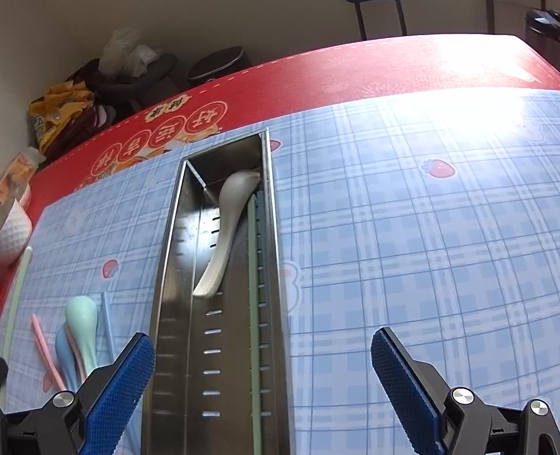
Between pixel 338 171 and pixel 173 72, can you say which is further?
pixel 173 72

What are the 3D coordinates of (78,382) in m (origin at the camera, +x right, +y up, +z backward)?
(-0.196, -0.147, -0.217)

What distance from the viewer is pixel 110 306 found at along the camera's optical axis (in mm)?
265

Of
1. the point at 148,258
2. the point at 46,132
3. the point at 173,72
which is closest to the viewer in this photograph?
the point at 148,258

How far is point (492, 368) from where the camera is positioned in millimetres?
137

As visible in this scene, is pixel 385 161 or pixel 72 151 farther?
pixel 72 151

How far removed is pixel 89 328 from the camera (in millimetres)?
238

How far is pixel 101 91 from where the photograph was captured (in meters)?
0.859

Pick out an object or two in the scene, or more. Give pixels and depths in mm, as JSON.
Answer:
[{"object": "utensil tray", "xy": [216, 373], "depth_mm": 194}, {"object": "checked mat", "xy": [461, 250], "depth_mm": 191}]

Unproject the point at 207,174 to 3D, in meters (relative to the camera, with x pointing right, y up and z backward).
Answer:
(-0.075, 0.057, -0.309)

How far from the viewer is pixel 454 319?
0.543ft

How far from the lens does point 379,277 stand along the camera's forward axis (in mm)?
201

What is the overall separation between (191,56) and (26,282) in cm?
107.9

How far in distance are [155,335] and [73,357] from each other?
14.2 centimetres

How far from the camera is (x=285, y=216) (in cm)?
25.9

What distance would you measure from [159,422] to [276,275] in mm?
124

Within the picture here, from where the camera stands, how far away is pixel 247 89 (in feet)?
1.442

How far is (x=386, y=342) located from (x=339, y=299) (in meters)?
0.104
